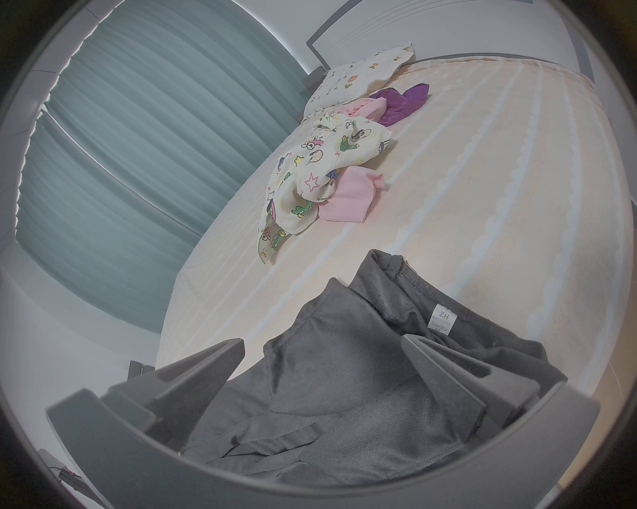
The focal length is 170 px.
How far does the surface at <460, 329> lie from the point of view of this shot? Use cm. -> around 10.1 cm
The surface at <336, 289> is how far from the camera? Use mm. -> around 194 mm
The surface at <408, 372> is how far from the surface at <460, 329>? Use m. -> around 0.051 m
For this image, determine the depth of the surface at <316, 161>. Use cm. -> around 23.4 cm
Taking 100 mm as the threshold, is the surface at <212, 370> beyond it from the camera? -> nope
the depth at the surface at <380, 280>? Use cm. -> around 15.3 cm
